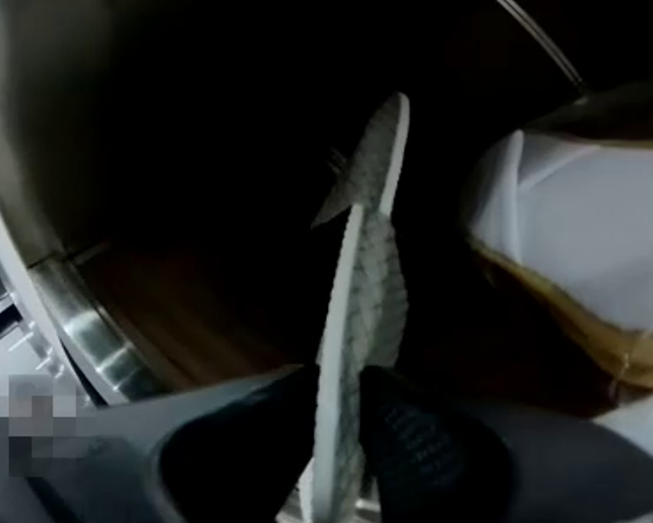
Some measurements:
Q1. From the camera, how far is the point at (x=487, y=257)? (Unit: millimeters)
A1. It's 143 millimeters away.

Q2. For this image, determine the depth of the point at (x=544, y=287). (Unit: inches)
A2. I'd say 3.5 inches.

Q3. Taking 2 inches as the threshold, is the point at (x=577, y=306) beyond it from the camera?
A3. Yes.

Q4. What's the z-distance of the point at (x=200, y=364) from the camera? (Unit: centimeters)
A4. 19.7 centimeters.

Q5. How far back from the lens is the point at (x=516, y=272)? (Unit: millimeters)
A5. 112 millimeters.

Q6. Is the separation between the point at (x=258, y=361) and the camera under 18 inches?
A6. Yes.

